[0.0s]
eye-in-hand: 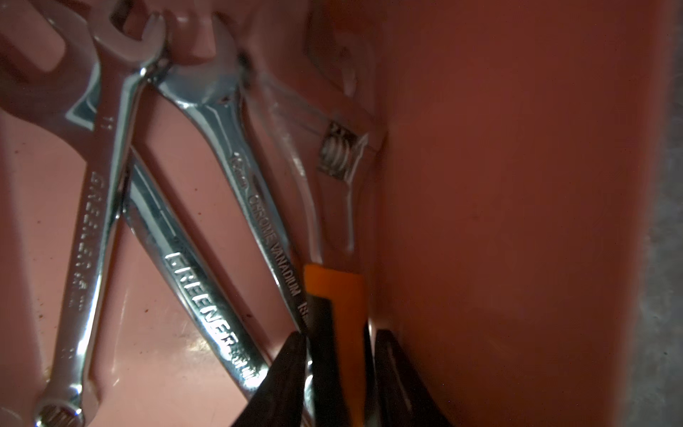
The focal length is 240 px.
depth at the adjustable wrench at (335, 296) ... 7.8 cm
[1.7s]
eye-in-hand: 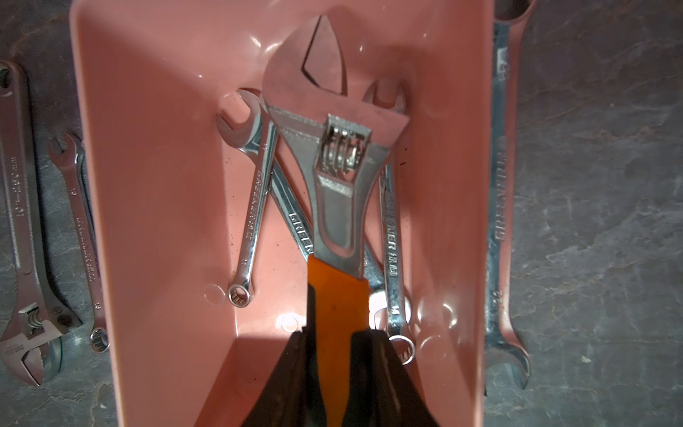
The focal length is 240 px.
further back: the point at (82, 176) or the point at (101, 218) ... the point at (82, 176)
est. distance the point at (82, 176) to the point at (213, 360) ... 17.8 cm
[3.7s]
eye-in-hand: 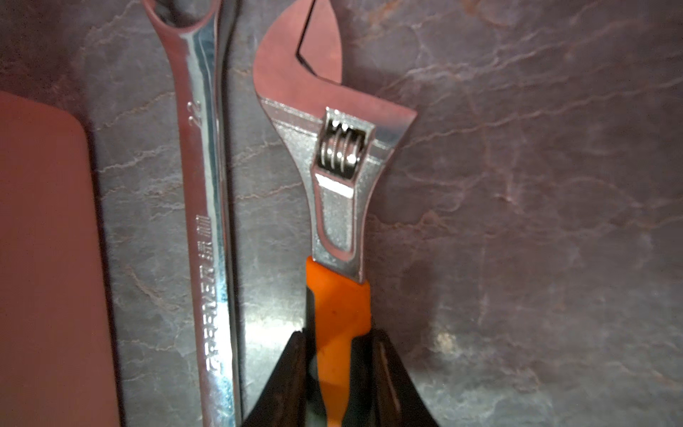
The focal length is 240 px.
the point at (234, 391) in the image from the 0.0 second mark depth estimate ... 10.9 cm
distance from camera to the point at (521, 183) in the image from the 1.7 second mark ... 16.3 cm
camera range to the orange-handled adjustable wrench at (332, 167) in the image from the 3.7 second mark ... 8.2 cm
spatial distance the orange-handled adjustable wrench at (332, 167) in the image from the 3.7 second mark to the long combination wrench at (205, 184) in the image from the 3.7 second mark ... 5.6 cm
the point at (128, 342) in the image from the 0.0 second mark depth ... 9.8 cm
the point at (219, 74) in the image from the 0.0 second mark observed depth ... 7.7 cm
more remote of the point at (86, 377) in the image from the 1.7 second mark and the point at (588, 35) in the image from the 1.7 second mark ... the point at (86, 377) in the image from the 1.7 second mark
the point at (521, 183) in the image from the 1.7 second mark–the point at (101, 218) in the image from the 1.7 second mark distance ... 23.7 cm
